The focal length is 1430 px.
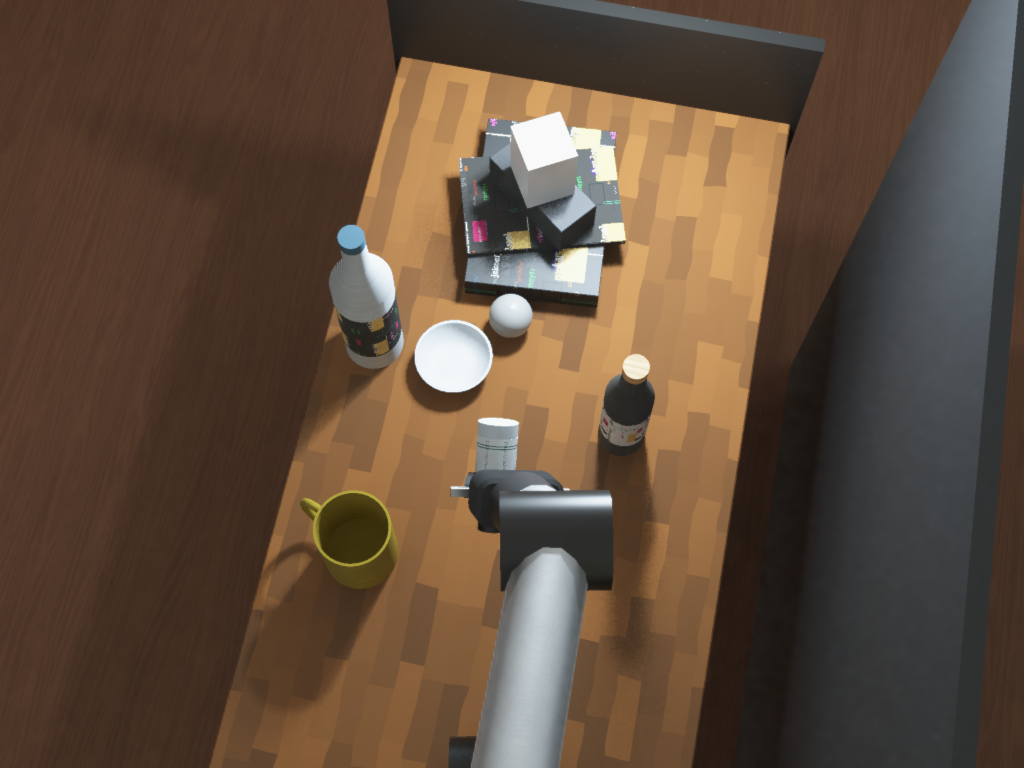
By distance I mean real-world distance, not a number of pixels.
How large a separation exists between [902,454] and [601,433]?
374mm

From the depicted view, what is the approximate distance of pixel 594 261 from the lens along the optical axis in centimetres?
187.2

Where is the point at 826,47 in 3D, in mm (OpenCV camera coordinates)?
(678, -725, 3071)

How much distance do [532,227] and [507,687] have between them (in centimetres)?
84.1

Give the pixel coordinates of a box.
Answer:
(543, 159)

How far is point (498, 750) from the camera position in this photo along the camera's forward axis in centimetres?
113.8

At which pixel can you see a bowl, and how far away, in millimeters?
[453,356], 1859 millimeters

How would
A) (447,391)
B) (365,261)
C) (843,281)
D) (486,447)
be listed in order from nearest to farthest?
(486,447) → (365,261) → (447,391) → (843,281)

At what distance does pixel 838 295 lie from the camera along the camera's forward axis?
2.340 m

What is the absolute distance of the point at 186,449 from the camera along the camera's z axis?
8.980 ft

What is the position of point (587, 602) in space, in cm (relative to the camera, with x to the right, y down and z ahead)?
(9.2, 26.8, 174.6)

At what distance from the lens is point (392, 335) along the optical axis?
179.1 centimetres

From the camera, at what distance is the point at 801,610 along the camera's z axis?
2.111m

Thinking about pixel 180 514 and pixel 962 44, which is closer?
pixel 962 44

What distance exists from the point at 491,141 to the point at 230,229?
43.89 inches

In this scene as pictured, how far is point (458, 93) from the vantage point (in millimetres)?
2008

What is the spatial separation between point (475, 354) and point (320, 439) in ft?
0.749

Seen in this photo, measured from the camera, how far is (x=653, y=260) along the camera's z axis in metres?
1.914

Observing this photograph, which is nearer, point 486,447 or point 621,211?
point 486,447
